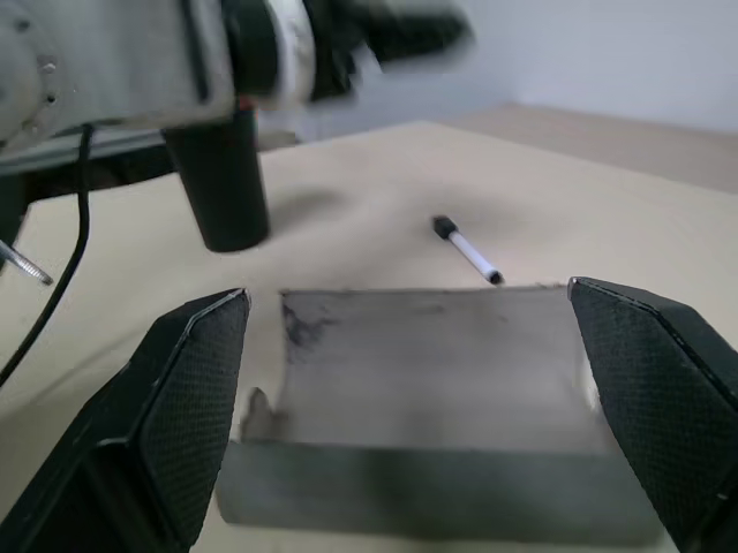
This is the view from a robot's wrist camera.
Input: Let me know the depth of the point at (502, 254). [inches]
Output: approximately 12.8 in
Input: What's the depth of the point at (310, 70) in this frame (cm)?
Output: approximately 20.9 cm
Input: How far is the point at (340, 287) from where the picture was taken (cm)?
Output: approximately 31.2 cm
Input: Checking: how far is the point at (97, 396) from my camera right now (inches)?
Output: approximately 2.4 in
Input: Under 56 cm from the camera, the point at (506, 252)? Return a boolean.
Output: true
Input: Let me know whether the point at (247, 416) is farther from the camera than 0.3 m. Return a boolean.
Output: false
